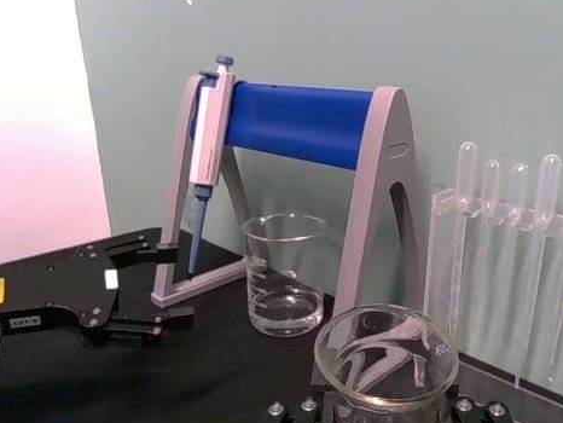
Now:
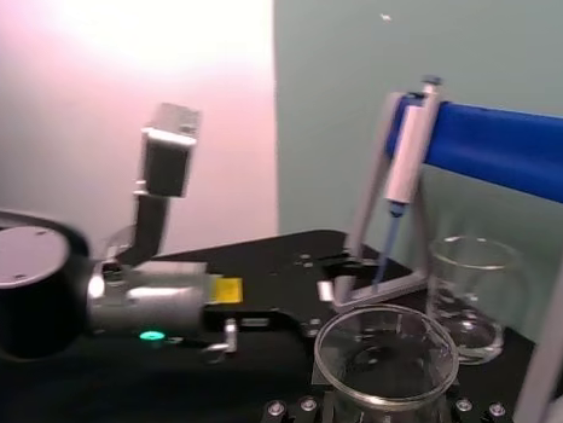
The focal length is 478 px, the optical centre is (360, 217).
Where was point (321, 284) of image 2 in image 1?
[109, 273]
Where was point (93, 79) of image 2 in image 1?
out of view
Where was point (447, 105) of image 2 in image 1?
[242, 85]
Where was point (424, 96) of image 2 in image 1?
[217, 76]
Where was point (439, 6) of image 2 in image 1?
out of view
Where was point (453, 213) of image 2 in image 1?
[274, 194]
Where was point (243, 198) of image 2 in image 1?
[63, 205]
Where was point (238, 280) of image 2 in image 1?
[0, 280]
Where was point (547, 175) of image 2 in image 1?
[330, 143]
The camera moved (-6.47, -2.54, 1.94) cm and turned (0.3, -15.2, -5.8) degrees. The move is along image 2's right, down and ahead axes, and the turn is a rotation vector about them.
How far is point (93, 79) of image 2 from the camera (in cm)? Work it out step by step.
Match in image 1: out of view, so can't triangulate
Depth: about 87.4 cm
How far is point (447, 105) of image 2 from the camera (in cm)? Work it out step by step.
Match in image 1: (242, 85)
Lens distortion: small
Corrected for the turn = (242, 85) rotated by (-0.3, 15.2, 5.8) degrees = (384, 86)
Parallax in x = 384 - 447 = -63 px
Pixels from centre = 384 - 360 = 24 px
Depth = (focal length * move right - pixels from centre * move ahead) / parallax = (478 * (-6.47) - 24 * 1.94) / (-63) = (-3092.66 - 46.56) / (-63) = -3139.22 / (-63) = 49.8 cm
